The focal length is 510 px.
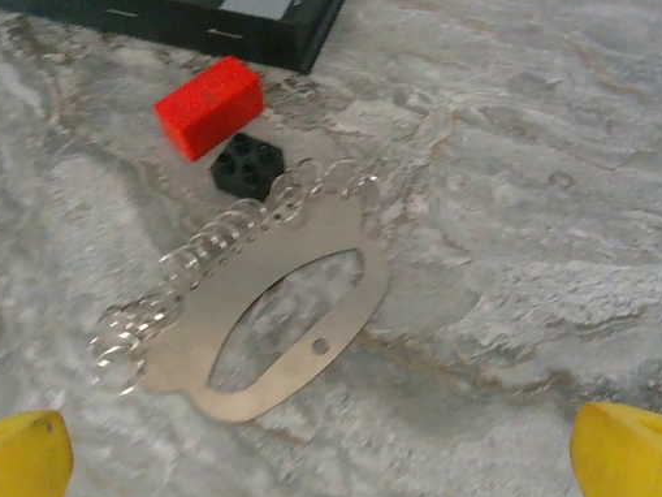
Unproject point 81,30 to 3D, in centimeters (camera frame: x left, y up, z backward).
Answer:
(18.7, 16.4, -37.0)

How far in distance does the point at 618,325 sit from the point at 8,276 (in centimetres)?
32.4

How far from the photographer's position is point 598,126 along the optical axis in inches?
12.61

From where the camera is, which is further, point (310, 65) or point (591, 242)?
point (310, 65)

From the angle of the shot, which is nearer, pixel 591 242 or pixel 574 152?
pixel 591 242

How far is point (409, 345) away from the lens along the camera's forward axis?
25.5 centimetres

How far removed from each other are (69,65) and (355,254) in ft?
0.82

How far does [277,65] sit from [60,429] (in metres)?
0.29

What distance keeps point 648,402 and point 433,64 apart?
23.9 cm

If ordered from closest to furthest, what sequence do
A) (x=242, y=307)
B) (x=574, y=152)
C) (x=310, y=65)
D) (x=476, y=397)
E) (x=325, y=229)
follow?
(x=476, y=397) → (x=242, y=307) → (x=325, y=229) → (x=574, y=152) → (x=310, y=65)

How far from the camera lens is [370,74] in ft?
1.13

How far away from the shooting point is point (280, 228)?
11.27 inches

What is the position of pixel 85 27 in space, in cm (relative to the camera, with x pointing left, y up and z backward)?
(18.5, 16.6, -37.1)

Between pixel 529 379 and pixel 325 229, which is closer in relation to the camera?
pixel 529 379

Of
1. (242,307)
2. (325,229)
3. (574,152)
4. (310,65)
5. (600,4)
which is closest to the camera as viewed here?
(242,307)

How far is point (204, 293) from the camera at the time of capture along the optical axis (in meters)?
0.27

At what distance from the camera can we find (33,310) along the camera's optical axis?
0.867ft

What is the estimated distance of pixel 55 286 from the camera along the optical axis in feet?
0.89

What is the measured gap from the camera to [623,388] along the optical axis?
24.4cm

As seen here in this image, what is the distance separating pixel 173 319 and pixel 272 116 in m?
0.14

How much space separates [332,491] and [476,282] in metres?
0.13

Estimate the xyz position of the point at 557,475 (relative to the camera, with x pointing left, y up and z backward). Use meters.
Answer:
(-0.099, -0.100, -0.226)

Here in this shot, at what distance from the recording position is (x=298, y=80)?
0.34 m
